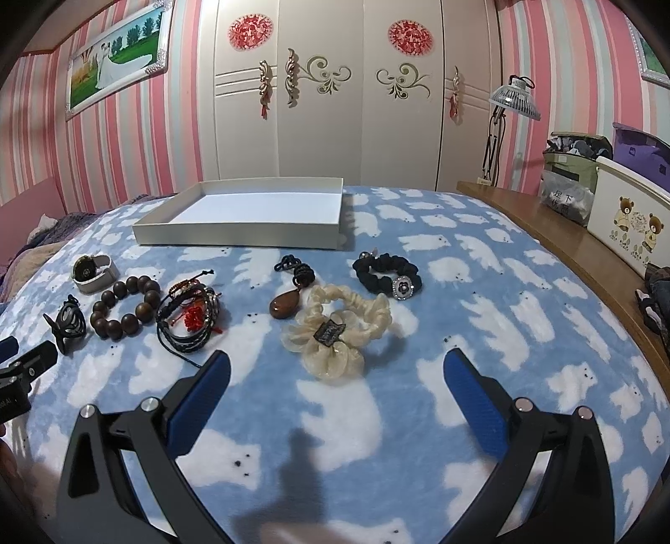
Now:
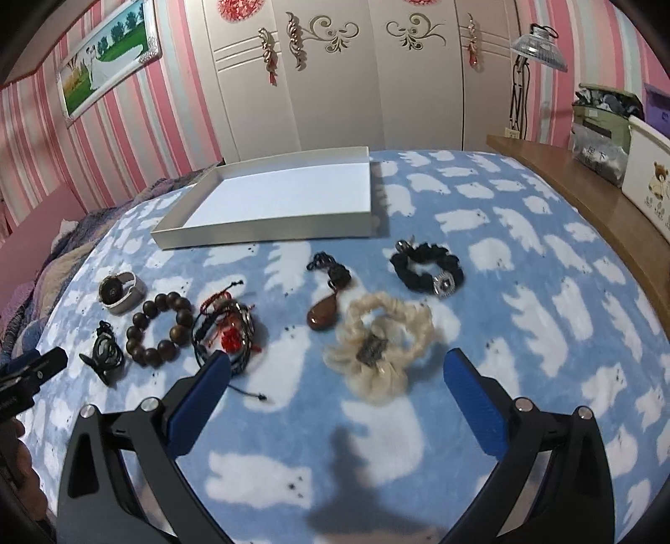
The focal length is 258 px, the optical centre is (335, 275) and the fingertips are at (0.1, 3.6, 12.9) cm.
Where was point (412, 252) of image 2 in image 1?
[373, 262]
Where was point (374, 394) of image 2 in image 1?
[330, 374]
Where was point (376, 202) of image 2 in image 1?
[344, 224]
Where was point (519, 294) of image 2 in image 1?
[477, 301]
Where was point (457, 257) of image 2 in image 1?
[417, 267]
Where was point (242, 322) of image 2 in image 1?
[207, 304]
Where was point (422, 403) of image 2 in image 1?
[380, 387]
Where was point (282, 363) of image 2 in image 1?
[241, 345]
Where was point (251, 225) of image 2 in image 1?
[227, 228]
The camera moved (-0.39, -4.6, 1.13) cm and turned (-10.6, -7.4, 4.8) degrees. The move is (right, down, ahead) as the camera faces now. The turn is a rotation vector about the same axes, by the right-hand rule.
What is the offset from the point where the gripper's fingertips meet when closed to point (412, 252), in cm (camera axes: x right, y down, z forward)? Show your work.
In image 1: (373, 262)
Lens distortion: small
With the camera's turn undone = (373, 262) rotated by (10.6, 7.4, -4.8) degrees = (406, 207)
Parallax in y = 207 - 252 = -45 px
Pixels from centre = 207 - 275 = -68 px
Depth = (focal length · move down - pixels from centre · move ahead) / parallax = (258 · (-4.6) - (-68) · 1.13) / (-45) = (-1186.8 - (-76.84)) / (-45) = -1109.96 / (-45) = 24.7 cm
Right of the camera ≈ 7.6 cm
Down from the camera ≈ -2.3 cm
Offset = (right, down, depth) - fingertips = (7.6, -2.3, 24.7) - (0.1, 3.6, 12.9) = (7.5, -5.9, 11.8) cm
Between the fingers? no
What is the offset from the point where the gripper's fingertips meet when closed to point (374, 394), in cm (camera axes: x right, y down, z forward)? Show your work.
In image 1: (330, 374)
Lens distortion: too large to triangulate
Estimated depth ≈ 15.8 cm
Right of the camera ≈ 2.6 cm
Down from the camera ≈ 8.0 cm
Offset = (right, down, depth) - fingertips = (2.6, 8.0, 15.8) - (0.1, 3.6, 12.9) = (2.5, 4.4, 2.9) cm
Between the fingers? no
